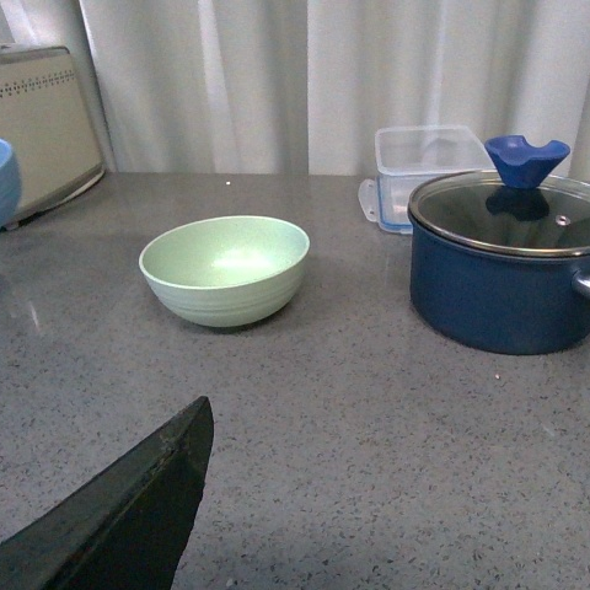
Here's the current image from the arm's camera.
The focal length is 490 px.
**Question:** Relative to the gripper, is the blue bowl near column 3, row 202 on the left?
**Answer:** yes

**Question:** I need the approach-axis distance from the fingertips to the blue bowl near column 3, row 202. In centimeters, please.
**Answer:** 28.3

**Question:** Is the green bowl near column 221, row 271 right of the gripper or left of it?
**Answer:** left

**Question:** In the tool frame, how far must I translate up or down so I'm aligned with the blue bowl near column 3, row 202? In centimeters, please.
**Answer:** down by 5.1

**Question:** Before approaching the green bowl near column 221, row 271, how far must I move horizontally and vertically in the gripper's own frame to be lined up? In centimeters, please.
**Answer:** left by 14.1 / down by 13.1

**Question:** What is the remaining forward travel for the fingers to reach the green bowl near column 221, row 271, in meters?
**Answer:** 0.326

